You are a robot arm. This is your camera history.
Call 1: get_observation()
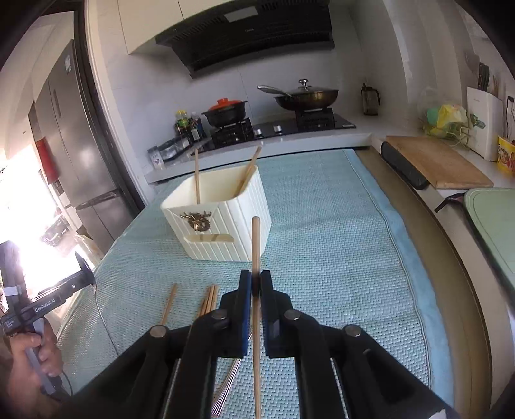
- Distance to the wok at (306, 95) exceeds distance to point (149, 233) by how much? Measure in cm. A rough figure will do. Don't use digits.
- Eighteen centimetres.
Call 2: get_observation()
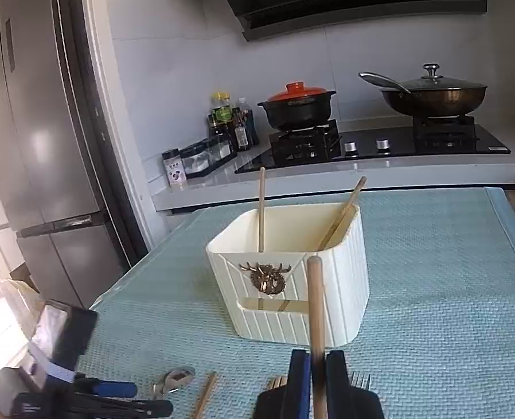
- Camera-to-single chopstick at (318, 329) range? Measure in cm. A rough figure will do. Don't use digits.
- Twelve centimetres.
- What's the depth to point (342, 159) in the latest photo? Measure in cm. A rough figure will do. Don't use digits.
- Ninety centimetres.
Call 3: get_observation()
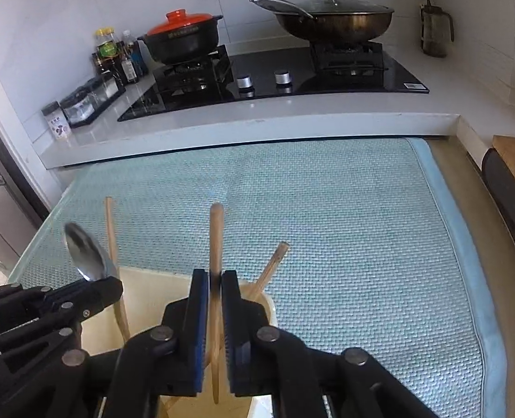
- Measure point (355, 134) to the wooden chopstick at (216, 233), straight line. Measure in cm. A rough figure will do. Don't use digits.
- Forty-four centimetres.
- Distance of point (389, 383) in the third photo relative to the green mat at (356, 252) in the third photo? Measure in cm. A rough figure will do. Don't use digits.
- Thirty centimetres.
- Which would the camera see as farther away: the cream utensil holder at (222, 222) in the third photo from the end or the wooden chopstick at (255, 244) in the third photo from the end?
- The cream utensil holder.
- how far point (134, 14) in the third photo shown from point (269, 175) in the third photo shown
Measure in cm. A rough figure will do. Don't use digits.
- Eighty-nine centimetres.
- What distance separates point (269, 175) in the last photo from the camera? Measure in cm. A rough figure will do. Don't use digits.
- Forty-seven centimetres.
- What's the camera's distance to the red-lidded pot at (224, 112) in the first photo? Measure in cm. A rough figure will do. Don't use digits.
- Eighty-five centimetres.
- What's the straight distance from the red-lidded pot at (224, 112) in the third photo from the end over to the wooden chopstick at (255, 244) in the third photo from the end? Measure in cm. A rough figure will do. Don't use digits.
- Ninety-one centimetres.
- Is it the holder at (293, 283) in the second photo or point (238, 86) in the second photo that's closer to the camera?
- The holder at (293, 283) in the second photo.
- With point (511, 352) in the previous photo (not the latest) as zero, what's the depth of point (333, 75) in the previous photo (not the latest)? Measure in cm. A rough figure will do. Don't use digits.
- Ninety-nine centimetres.
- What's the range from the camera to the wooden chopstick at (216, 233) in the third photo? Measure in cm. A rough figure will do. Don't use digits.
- Fourteen centimetres.
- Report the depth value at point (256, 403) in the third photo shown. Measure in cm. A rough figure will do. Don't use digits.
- Thirteen centimetres.
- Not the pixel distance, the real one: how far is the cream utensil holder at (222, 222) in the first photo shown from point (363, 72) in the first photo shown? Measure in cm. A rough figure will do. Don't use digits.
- One hundred twenty-five centimetres.
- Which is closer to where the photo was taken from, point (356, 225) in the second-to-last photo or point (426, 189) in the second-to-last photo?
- Point (356, 225) in the second-to-last photo.
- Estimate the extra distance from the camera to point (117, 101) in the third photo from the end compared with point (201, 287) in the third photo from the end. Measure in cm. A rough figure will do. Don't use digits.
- Thirty-three centimetres.
